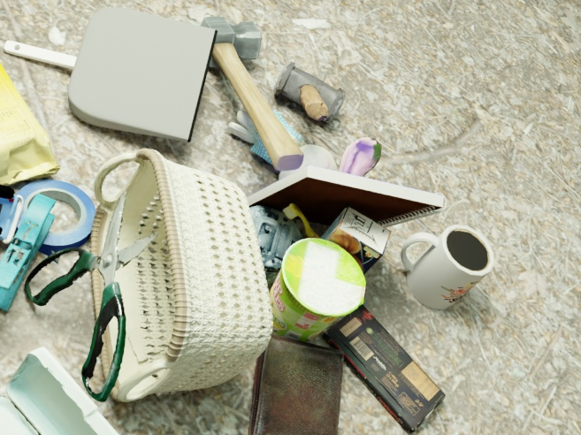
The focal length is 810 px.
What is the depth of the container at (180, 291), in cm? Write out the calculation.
Edges: (142, 148), (142, 398)
Actual span ~ 25.7 cm
Span in the image = 398 - 148 = 250 px
Distance from the camera = focal length * actual span / span in the image = 810 * 25.7 / 250 = 83.3 cm
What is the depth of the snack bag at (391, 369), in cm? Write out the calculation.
Edges: (338, 320), (427, 417)
Actual span ~ 15.6 cm
Span in the image = sqrt((427 - 338)**2 + (417 - 320)**2) = 132 px
Distance from the camera = focal length * actual span / span in the image = 810 * 15.6 / 132 = 95.7 cm
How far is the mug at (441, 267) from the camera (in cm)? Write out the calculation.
Edges: (401, 259), (494, 259)
Actual span ~ 11.9 cm
Span in the image = 494 - 401 = 93 px
Distance from the camera = focal length * actual span / span in the image = 810 * 11.9 / 93 = 103.6 cm
